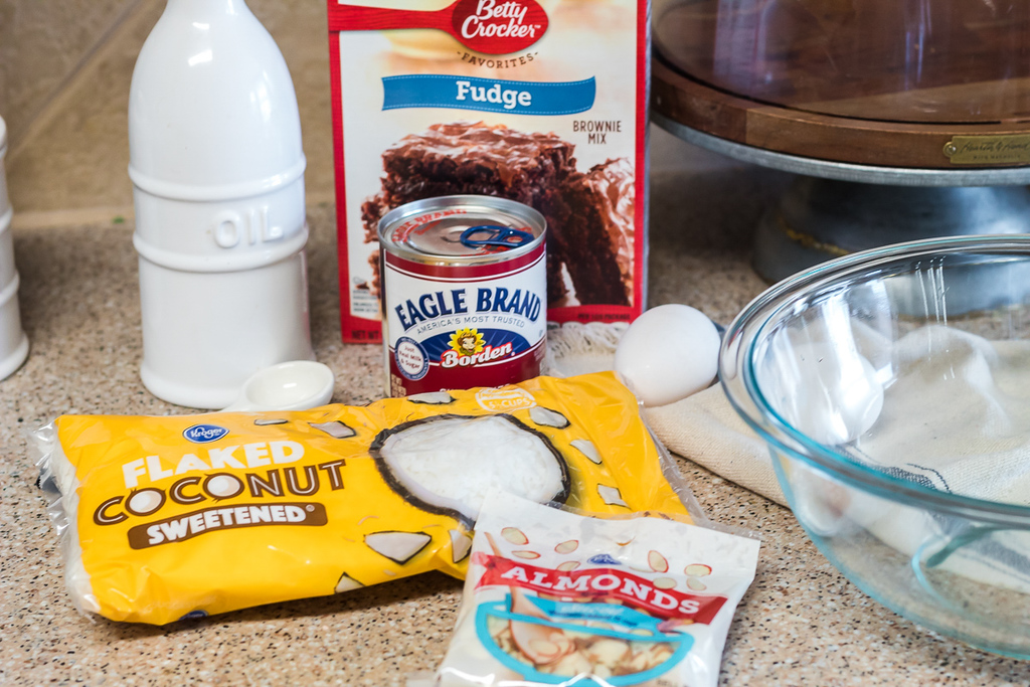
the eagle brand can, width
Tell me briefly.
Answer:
Just about 73 millimeters.
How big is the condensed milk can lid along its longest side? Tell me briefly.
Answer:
Probably 75 millimeters.
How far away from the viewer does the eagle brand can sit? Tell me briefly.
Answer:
Looks like 658 millimeters.
